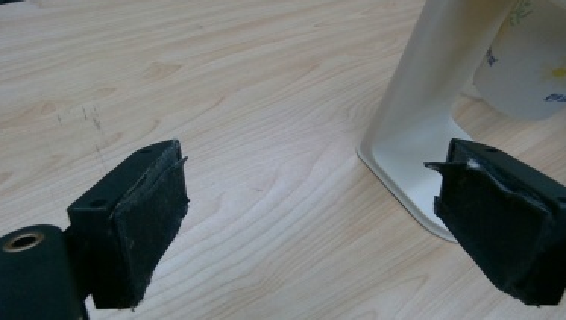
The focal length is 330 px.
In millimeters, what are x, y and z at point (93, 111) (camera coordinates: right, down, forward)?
(-170, -43, 299)

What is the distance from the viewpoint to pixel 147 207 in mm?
80

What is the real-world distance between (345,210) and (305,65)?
0.176m

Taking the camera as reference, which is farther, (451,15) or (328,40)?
(328,40)

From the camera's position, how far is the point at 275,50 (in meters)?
0.372

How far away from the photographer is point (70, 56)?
0.338 metres

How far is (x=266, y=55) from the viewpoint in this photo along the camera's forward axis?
366 mm

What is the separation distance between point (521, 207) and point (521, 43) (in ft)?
0.466

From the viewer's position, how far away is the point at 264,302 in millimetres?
216

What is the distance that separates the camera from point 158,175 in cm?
8.7

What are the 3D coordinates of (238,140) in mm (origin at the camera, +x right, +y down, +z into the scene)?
(-39, -17, 293)

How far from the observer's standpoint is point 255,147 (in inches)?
11.41

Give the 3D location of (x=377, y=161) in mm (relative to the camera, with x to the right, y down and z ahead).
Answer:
(80, 1, 277)

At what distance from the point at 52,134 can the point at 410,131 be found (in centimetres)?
30.7

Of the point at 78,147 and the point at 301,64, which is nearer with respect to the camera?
the point at 78,147

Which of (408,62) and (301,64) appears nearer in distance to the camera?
(408,62)

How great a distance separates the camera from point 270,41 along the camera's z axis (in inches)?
15.01

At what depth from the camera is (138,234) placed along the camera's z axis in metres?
0.076

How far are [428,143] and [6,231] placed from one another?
33.5cm

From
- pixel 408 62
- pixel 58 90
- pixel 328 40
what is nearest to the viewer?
pixel 408 62

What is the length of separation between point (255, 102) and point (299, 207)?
119 mm

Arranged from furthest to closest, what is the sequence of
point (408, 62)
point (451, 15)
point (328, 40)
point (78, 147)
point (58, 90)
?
1. point (328, 40)
2. point (58, 90)
3. point (78, 147)
4. point (408, 62)
5. point (451, 15)

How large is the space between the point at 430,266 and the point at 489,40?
0.168 m
